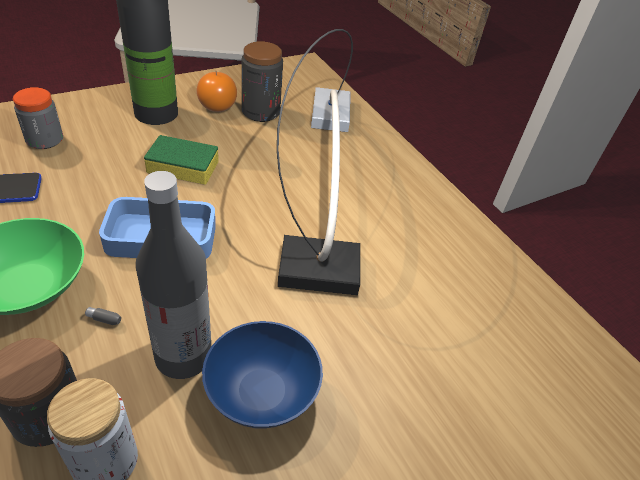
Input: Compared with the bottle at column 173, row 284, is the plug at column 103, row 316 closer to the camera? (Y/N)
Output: N
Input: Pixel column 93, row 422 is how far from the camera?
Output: 52.9 cm
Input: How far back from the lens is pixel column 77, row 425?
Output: 52.5 cm
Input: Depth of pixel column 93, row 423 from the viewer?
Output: 52.8 cm
